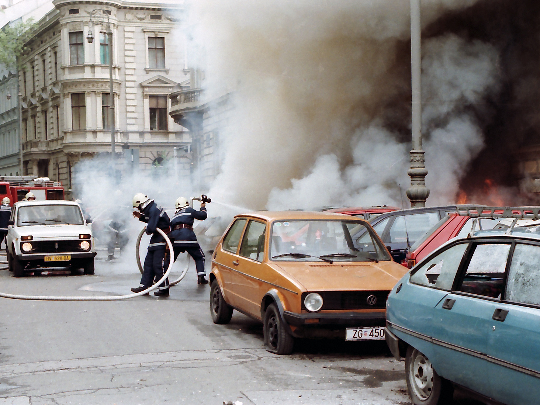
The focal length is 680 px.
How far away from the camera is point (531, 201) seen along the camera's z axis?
53.3 ft

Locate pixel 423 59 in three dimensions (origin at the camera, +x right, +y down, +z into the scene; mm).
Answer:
(4370, -4067, 19422)

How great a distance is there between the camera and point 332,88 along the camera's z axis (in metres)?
20.8

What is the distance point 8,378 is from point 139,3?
3792 centimetres

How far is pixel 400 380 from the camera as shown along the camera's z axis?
556 cm

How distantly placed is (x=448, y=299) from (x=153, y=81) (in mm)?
38623

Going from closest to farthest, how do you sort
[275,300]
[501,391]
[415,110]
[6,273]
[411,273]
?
[501,391]
[411,273]
[275,300]
[415,110]
[6,273]

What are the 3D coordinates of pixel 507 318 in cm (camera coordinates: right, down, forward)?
(131, 64, 379)

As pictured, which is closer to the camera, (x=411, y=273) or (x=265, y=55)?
(x=411, y=273)

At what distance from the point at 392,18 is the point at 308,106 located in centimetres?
369

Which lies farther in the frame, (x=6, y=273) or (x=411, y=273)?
(x=6, y=273)

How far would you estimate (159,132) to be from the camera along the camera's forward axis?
41.4 m

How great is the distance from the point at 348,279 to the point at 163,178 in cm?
2796

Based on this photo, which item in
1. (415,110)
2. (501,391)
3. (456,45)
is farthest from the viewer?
(456,45)

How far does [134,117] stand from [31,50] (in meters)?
11.8

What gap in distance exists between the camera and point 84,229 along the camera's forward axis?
13.8 m

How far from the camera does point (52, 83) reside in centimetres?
4329

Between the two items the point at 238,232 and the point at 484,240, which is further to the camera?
the point at 238,232

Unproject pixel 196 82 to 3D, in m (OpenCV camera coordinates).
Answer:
(-3.00, -4.93, 27.92)

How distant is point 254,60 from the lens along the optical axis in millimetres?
21121

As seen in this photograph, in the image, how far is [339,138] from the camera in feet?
68.2

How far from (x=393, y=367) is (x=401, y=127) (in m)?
15.2

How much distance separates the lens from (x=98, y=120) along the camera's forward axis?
40.6 m
